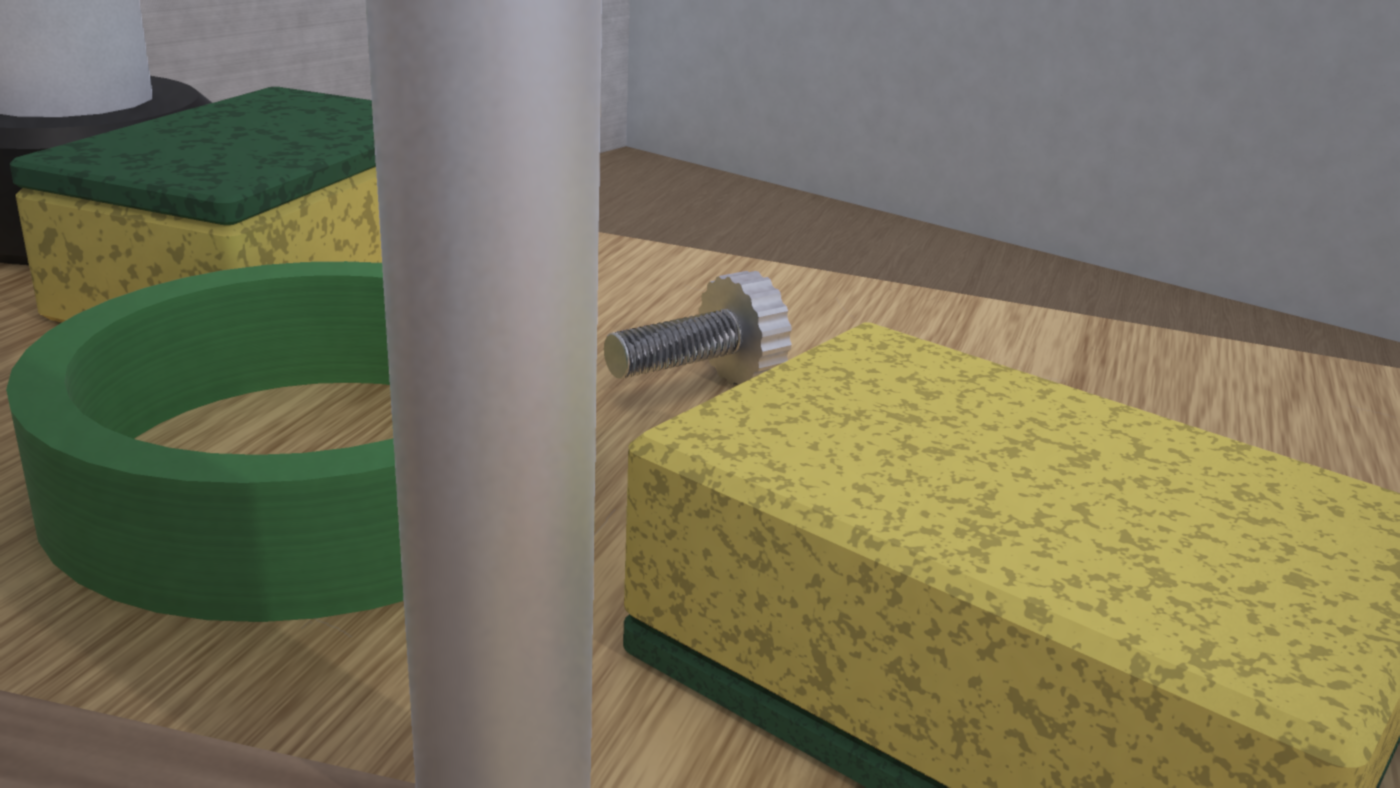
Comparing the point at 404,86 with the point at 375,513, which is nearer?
the point at 404,86

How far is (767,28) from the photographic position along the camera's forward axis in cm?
350.7

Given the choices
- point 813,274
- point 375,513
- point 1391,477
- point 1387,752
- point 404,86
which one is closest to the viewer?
point 404,86

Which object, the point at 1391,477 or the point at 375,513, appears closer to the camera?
the point at 375,513

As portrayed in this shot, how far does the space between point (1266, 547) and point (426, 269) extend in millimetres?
106

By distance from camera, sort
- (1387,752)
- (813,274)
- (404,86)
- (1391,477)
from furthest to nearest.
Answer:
(813,274) → (1391,477) → (1387,752) → (404,86)

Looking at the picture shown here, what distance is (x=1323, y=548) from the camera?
0.500 ft

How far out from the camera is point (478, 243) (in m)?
0.11

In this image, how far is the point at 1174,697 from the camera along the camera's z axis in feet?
0.42

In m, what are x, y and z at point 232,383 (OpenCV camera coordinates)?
(-0.095, -0.002, 0.254)

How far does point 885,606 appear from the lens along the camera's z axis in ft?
0.49

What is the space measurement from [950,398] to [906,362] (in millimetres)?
13

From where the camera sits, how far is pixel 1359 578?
147 mm

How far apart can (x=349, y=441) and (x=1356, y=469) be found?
0.652ft

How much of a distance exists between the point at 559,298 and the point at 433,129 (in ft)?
0.06

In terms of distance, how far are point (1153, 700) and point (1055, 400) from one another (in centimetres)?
6.5

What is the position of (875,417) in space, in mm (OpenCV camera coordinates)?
(25, 3, 179)

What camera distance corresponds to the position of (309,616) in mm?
189

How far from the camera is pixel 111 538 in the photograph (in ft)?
0.61

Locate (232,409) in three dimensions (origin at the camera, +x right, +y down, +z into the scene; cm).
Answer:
(-9.3, 0.3, 25.0)

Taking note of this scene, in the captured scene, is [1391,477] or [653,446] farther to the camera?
[1391,477]

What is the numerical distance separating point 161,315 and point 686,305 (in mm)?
125

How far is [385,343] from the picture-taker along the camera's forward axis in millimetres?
260
